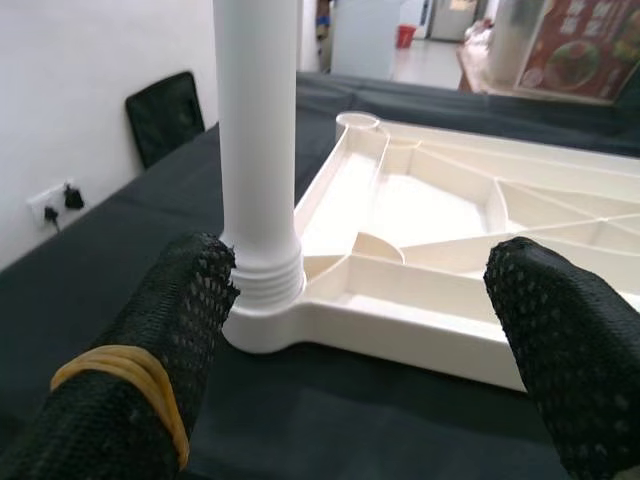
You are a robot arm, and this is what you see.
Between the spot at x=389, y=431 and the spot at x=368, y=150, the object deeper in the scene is the spot at x=368, y=150.
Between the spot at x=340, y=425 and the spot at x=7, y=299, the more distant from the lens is the spot at x=7, y=299.
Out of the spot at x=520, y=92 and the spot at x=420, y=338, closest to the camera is the spot at x=420, y=338.
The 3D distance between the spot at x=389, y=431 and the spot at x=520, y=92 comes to 34.2 inches.
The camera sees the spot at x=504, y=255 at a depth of 3.6 inches.
